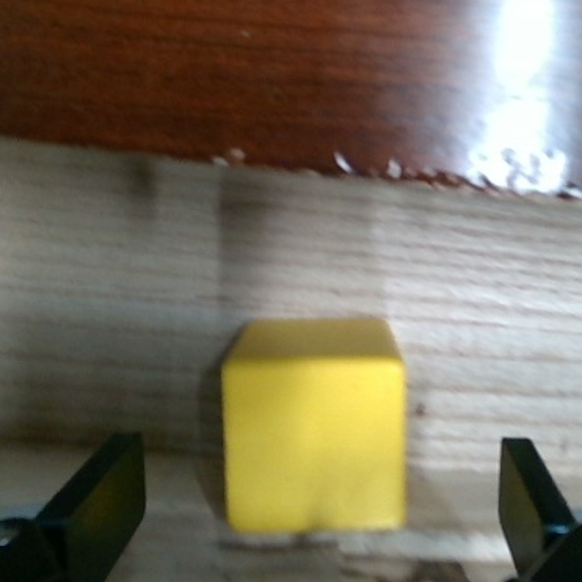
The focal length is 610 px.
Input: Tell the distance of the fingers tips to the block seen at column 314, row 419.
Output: 0.9 centimetres
